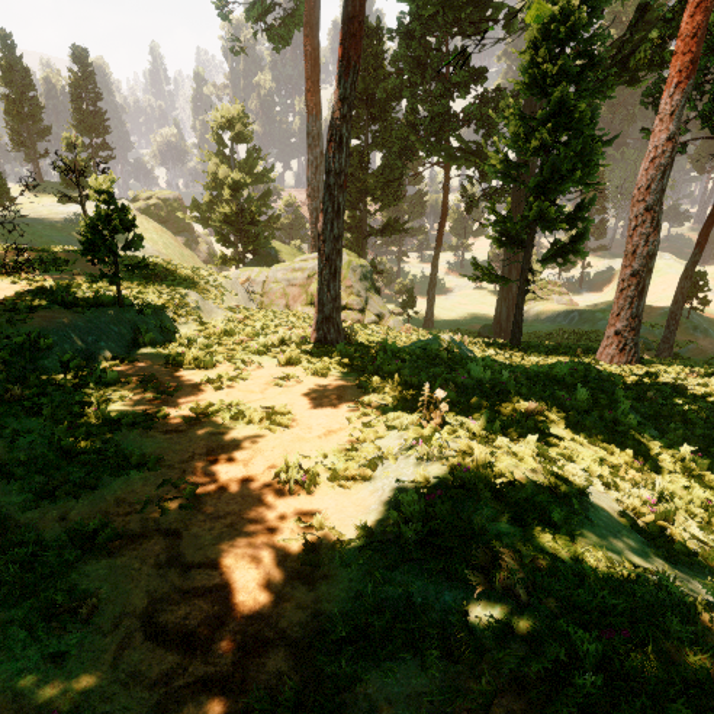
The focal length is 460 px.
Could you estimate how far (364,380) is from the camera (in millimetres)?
10071

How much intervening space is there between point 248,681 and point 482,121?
115ft

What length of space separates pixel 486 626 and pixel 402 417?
4.68 meters

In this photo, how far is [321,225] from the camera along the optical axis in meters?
13.1

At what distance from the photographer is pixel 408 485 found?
5.86m

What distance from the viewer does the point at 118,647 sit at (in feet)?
13.3

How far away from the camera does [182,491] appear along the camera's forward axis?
248 inches

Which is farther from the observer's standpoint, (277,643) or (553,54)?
(553,54)

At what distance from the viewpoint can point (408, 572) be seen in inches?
185

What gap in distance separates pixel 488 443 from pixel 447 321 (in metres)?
40.6

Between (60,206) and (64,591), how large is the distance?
57176 millimetres

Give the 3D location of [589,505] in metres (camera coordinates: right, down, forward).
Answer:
(2.60, 1.67, 5.60)

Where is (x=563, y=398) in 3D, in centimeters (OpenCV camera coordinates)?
(399, 78, 953)

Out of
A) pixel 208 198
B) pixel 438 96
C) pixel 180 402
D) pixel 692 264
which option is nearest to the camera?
pixel 180 402

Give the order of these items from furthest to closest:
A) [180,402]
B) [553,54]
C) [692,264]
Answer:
[692,264]
[553,54]
[180,402]

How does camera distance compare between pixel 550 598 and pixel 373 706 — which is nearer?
pixel 373 706

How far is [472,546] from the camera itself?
4682 mm

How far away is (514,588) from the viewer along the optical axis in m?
4.14

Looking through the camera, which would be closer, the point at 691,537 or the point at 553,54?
the point at 691,537

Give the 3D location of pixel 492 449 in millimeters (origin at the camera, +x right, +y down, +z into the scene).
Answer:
(1648, 1125, 5982)

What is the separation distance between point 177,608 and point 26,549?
6.25ft

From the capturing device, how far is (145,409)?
855 centimetres

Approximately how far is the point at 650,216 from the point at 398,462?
14287 mm
